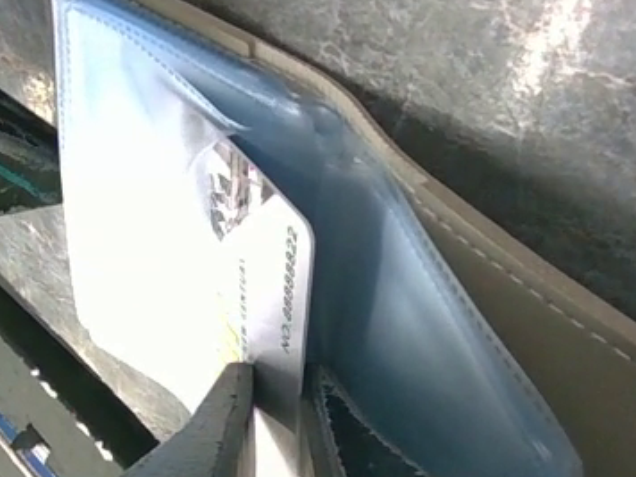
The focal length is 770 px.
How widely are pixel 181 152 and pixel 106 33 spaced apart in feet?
0.086

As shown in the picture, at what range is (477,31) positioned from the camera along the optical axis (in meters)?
0.105

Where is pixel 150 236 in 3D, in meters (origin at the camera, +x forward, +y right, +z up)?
(0.161, -0.035, 0.000)

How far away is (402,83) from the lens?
0.117 metres

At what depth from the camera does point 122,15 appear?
0.470 feet

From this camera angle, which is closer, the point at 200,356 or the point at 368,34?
the point at 368,34

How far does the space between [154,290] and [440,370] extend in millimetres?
72

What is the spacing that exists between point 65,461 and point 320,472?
0.233m

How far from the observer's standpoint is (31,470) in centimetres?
31.6

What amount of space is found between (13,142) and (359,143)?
3.15 inches

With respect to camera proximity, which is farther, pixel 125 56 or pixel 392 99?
pixel 125 56

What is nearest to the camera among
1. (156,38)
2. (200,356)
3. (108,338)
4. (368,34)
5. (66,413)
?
(368,34)

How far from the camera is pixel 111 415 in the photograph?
0.844 ft

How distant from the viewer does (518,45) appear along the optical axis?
0.335 ft

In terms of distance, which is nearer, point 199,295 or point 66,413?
point 199,295

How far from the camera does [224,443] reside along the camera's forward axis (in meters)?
0.098

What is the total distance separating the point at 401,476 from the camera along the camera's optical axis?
0.088 meters

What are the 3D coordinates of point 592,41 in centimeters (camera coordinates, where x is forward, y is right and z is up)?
(9.6, 3.3, 2.3)

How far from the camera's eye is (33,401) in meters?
0.290

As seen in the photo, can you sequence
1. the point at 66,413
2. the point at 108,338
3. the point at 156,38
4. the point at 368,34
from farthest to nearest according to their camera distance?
1. the point at 66,413
2. the point at 108,338
3. the point at 156,38
4. the point at 368,34

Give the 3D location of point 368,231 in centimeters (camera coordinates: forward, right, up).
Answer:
(12.6, 0.8, 0.1)

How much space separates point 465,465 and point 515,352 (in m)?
0.021

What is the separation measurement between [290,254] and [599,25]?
5.6 cm
